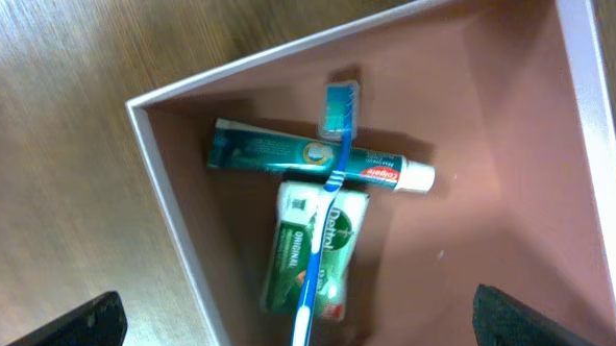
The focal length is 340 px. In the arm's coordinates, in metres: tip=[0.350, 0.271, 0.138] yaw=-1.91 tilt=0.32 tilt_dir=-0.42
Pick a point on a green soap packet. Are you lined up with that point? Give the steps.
Green soap packet: pixel (297, 193)
Spot straight below the gripper: (282, 221)
Error right in the image ≈ 0.009 m
Error up in the image ≈ 0.017 m
Image right, in the arm's axes = (cos(yaw), sin(yaw)) = (cos(-1.91), sin(-1.91)) = (-0.333, -0.943)
Image up, in the arm's axes = (-sin(yaw), cos(yaw)) = (0.943, -0.333)
Move = error right × image right + error up × image up = 0.009 × (-0.333, -0.943) + 0.017 × (0.943, -0.333) = (0.013, -0.014) m
Target = tip + move = (0.350, 0.271) + (0.013, -0.014) = (0.363, 0.257) m
Length of the move = √(0.013² + (-0.014)²) = 0.019 m
Lined up (within 0.02 m)? 0.019 < 0.02, so yes
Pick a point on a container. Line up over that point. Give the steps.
Container: pixel (485, 102)
Spot straight below the gripper: (282, 221)
Error right in the image ≈ 0.133 m
Error up in the image ≈ 0.077 m
Image right, in the arm's axes = (cos(yaw), sin(yaw)) = (cos(-1.91), sin(-1.91)) = (-0.333, -0.943)
Image up, in the arm's axes = (-sin(yaw), cos(yaw)) = (0.943, -0.333)
Move = error right × image right + error up × image up = 0.133 × (-0.333, -0.943) + 0.077 × (0.943, -0.333) = (0.028, -0.151) m
Target = tip + move = (0.350, 0.271) + (0.028, -0.151) = (0.378, 0.120) m
Length of the move = √(0.028² + (-0.151)²) = 0.154 m
Lined up before the move (within 0.02 m)? 0.154 ≥ 0.02, so no
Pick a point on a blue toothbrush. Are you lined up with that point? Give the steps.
Blue toothbrush: pixel (339, 128)
Spot straight below the gripper: (282, 221)
Error right in the image ≈ 0.037 m
Error up in the image ≈ 0.059 m
Image right, in the arm's axes = (cos(yaw), sin(yaw)) = (cos(-1.91), sin(-1.91)) = (-0.333, -0.943)
Image up, in the arm's axes = (-sin(yaw), cos(yaw)) = (0.943, -0.333)
Move = error right × image right + error up × image up = 0.037 × (-0.333, -0.943) + 0.059 × (0.943, -0.333) = (0.043, -0.055) m
Target = tip + move = (0.350, 0.271) + (0.043, -0.055) = (0.393, 0.216) m
Length of the move = √(0.043² + (-0.055)²) = 0.070 m
Lined up (within 0.02 m)? 0.070 ≥ 0.02, so no
